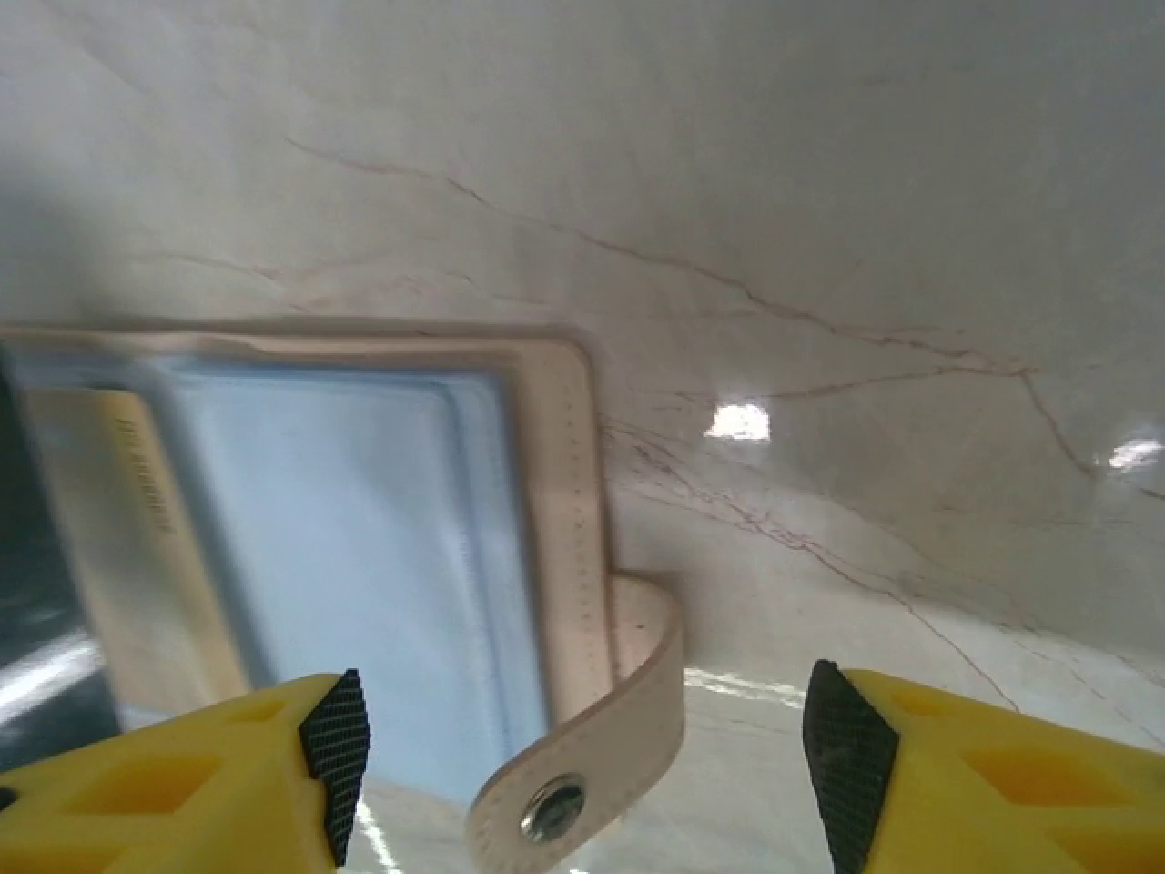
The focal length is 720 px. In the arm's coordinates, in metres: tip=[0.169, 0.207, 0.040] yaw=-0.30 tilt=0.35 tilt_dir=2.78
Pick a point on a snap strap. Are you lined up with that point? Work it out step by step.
Snap strap: pixel (583, 767)
Going straight down, the gripper lands at: (605, 666)
Gap right in the image ≈ -0.001 m
Gap up in the image ≈ -0.012 m
Image right, in the arm's axes = (cos(yaw), sin(yaw)) = (cos(-0.30), sin(-0.30)) = (0.955, -0.296)
Image up, in the arm's axes = (-sin(yaw), cos(yaw)) = (0.296, 0.955)
Move = gap right · image right + gap up · image up = -0.001 · (0.955, -0.296) + (-0.012) · (0.296, 0.955) = (-0.005, -0.011) m
New position = tip + move = (0.169, 0.207) + (-0.005, -0.011) = (0.164, 0.196) m
Length of the move = √((-0.005)² + (-0.011)²) = 0.012 m
Lined up (within 0.02 m)? 0.012 < 0.02, so yes
